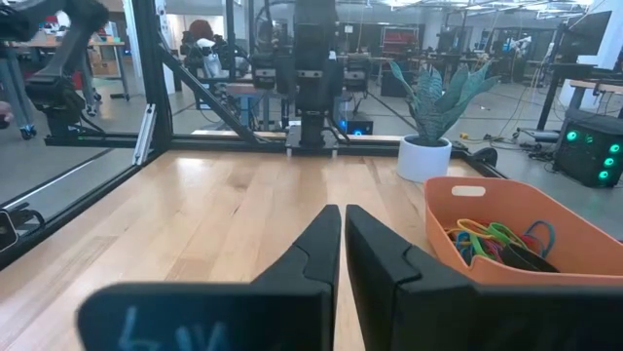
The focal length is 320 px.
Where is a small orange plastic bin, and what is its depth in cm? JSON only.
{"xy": [585, 254], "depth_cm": 32.3}
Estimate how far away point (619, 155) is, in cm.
274.1
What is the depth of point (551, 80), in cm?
318.8
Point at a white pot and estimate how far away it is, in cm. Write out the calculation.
Location: (422, 160)
Opposite edges: (398, 157), (449, 161)
Size in the image = √((449 - 398)² + (161 - 157)²) = 51 px
True size ≈ 9.7 cm
Depth = focal length × true size / size in the image = 320 × 9.7 / 51 = 60.9 cm
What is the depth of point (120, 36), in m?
4.000
